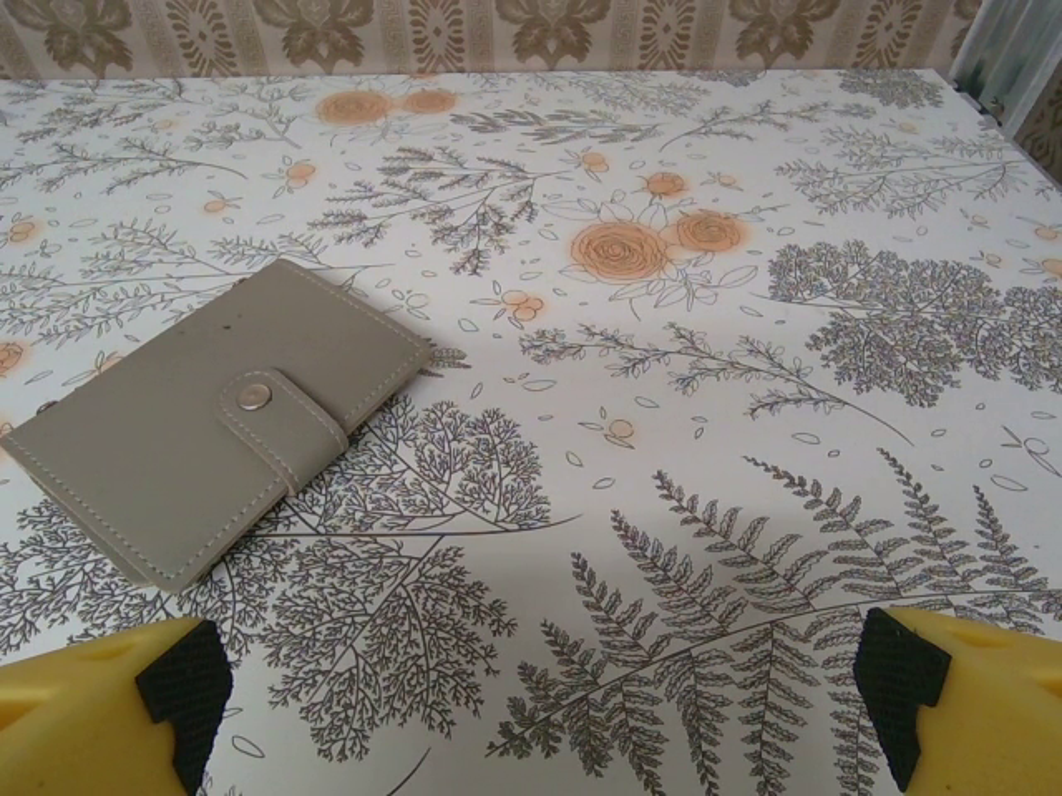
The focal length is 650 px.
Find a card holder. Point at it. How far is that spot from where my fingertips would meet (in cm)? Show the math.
Where the fingertips would meet: at (544, 644), depth ~ 9.3 cm
Card holder: at (168, 455), depth ~ 18.6 cm
Ahead = object depth - fingertip depth = 18.6 - 9.3 = 9.3 cm
Right of the fingertips ~ -10.8 cm
Down from the fingertips ~ -1.9 cm
Straight-line distance = sqrt(ahead**2 + right**2 + down**2) = sqrt(9.3**2 + (-10.8)**2 + (-1.9)**2) = 14.4 cm
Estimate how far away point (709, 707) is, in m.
0.155
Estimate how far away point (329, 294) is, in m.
0.227
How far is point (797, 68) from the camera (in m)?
0.418
